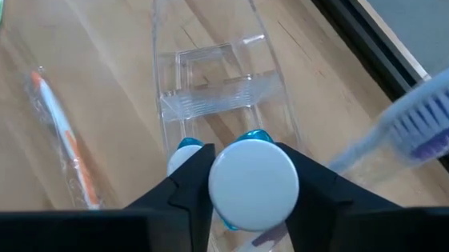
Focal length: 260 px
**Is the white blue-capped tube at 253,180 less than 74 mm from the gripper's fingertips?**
yes

